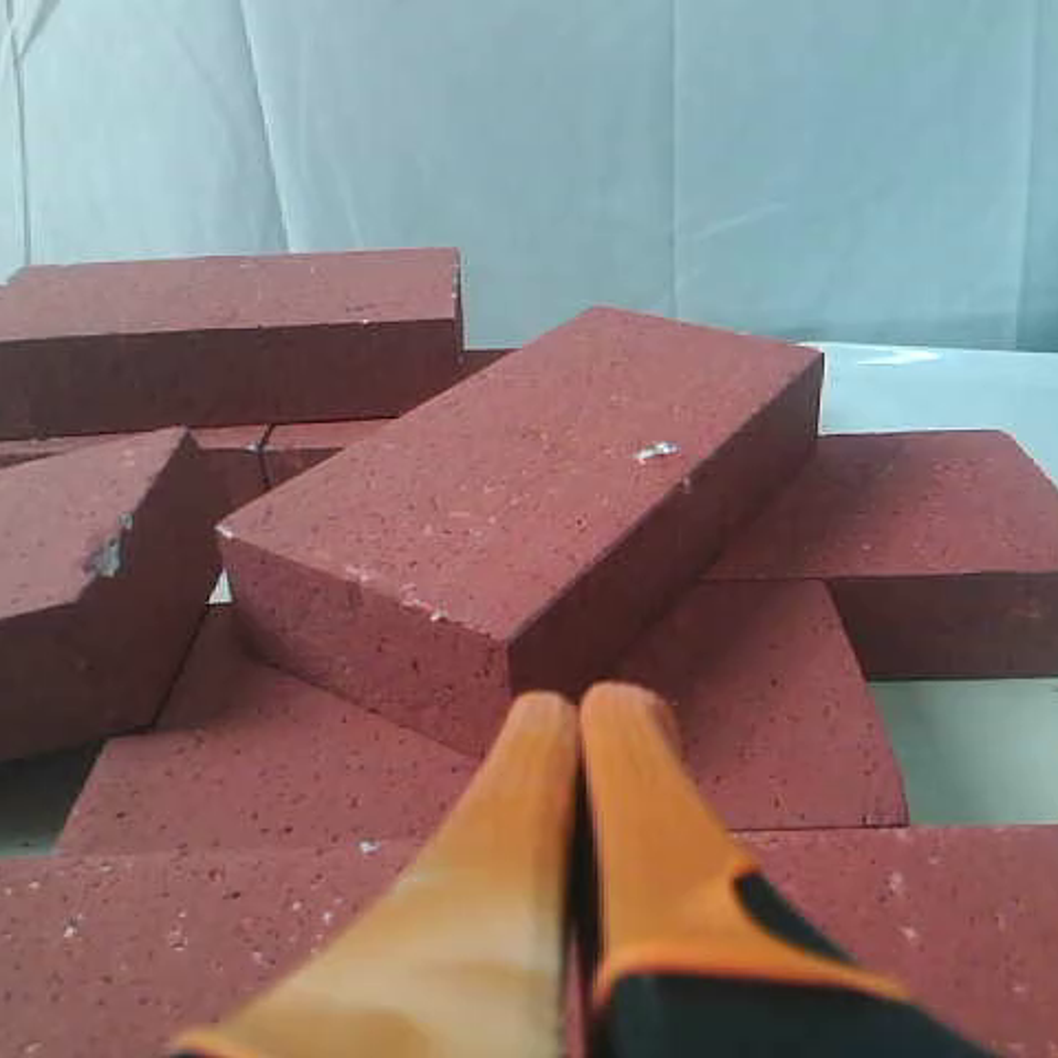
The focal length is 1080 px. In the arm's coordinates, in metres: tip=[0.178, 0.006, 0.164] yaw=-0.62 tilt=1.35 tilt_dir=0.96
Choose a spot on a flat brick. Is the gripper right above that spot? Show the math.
Flat brick: pixel (219, 937)
Spot straight below the gripper: below the picture
Error right in the picture ≈ -0.097 m
Error up in the picture ≈ 0.082 m
Picture right, in the arm's axes = (cos(yaw), sin(yaw)) = (cos(-0.62), sin(-0.62)) = (0.814, -0.581)
Picture up, in the arm's axes = (-sin(yaw), cos(yaw)) = (0.581, 0.814)
Move = error right × picture right + error up × picture up = -0.097 × (0.814, -0.581) + 0.082 × (0.581, 0.814) = (-0.031, 0.123) m
New position = tip + move = (0.178, 0.006) + (-0.031, 0.123) = (0.147, 0.129) m
Distance to move = √((-0.031)² + 0.123²) = 0.127 m
Lined up (within 0.02 m)? 0.127 ≥ 0.02, so no
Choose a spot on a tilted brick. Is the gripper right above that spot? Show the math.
Tilted brick: pixel (530, 497)
Spot straight below the gripper: below the picture
Error right in the picture ≈ -0.023 m
Error up in the picture ≈ 0.216 m
Picture right, in the arm's axes = (cos(yaw), sin(yaw)) = (cos(-0.62), sin(-0.62)) = (0.814, -0.581)
Picture up, in the arm's axes = (-sin(yaw), cos(yaw)) = (0.581, 0.814)
Move = error right × picture right + error up × picture up = -0.023 × (0.814, -0.581) + 0.216 × (0.581, 0.814) = (0.107, 0.189) m
New position = tip + move = (0.178, 0.006) + (0.107, 0.189) = (0.285, 0.195) m
Distance to move = √(0.107² + 0.189²) = 0.217 m
Lined up (within 0.02 m)? 0.217 ≥ 0.02, so no
